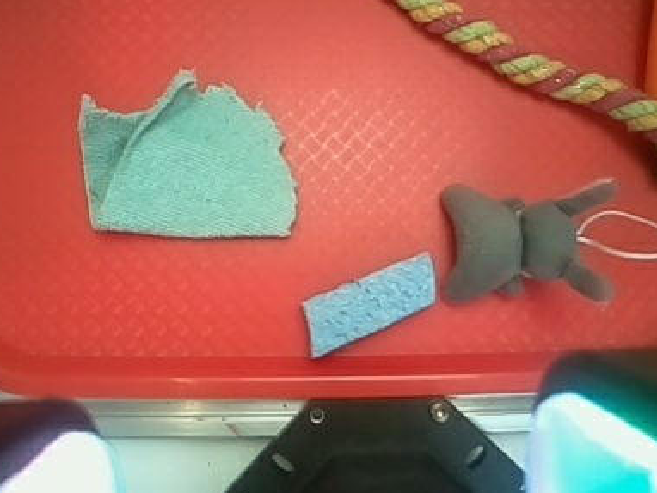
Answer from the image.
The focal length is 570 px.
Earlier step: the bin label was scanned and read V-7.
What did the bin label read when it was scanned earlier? V-7
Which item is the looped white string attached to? The looped white string is attached to the grey bunny-like toy.
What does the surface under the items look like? It is a red surface with a textured woven-looking pattern and a raised edge.
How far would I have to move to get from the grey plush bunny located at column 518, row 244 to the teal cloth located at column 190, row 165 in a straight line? About 16.3 cm.
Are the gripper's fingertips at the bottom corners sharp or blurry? They are blurry, with bright washed-out patches.
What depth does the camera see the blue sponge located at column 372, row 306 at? The camera is 27.3 cm from the blue sponge located at column 372, row 306.
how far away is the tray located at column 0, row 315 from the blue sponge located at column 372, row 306 Estimated: 19.3 cm.
